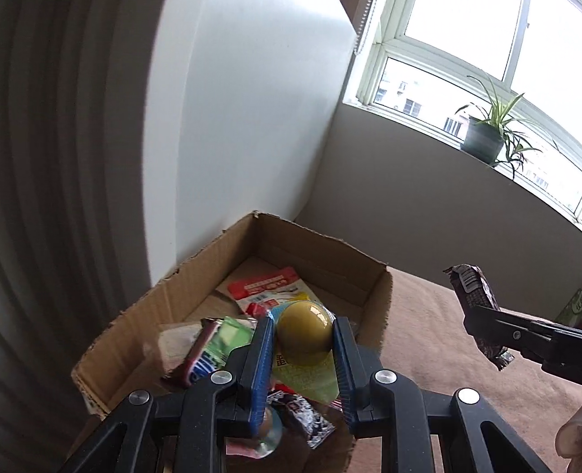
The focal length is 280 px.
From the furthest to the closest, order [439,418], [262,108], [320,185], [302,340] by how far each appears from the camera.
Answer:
[320,185]
[262,108]
[302,340]
[439,418]

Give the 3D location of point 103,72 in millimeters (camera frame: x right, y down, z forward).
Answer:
(-114, -101, 116)

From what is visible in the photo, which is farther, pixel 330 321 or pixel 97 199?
pixel 97 199

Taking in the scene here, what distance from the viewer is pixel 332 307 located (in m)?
0.294

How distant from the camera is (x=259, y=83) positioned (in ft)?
0.815

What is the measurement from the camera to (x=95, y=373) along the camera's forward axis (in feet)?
0.441

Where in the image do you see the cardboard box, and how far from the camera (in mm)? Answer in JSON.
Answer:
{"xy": [201, 270], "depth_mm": 242}

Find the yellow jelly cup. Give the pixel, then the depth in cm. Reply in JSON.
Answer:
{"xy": [304, 333], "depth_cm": 10.8}

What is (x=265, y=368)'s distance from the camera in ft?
0.292

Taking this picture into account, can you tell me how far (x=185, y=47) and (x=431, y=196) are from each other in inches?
29.00

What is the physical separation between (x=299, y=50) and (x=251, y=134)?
0.140 meters

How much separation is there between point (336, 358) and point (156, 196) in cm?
14.2

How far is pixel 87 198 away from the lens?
0.563ft

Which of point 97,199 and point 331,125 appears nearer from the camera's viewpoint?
point 97,199

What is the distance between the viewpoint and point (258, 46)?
210 mm

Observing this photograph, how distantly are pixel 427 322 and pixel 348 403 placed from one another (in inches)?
11.33

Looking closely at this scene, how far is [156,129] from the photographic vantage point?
0.448ft

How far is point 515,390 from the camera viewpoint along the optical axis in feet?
0.734

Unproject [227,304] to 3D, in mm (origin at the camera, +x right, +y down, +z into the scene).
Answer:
(-64, 67, 266)
